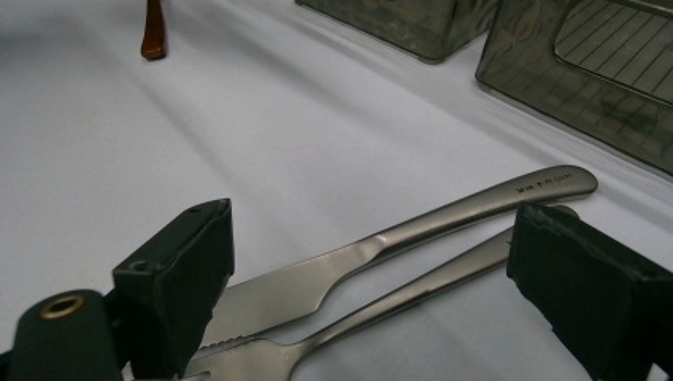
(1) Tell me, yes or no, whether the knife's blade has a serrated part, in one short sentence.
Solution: Yes, part of the knife's edge is serrated.
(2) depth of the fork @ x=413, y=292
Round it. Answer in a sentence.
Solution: From where the picture was taken, the fork @ x=413, y=292 is about 5 inches away.
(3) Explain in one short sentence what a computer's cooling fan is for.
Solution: It moves air through the computer to carry heat away from its parts.
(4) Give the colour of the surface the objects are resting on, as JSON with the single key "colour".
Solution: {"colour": "white"}
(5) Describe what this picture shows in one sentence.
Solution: A metal knife and fork lie side by side on a white surface between two dark gripper fingers, with smoky see-through containers and the end of a brown object in the background.
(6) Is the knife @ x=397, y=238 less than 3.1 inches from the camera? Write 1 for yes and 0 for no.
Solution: 0
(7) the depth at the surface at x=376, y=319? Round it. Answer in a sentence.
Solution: The distance between the lens and the surface at x=376, y=319 is 5 inches.
